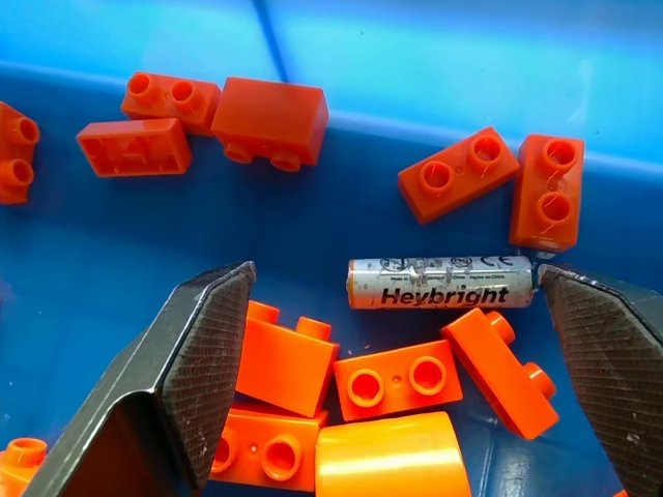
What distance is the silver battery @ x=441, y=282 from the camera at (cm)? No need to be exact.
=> About 12 centimeters.
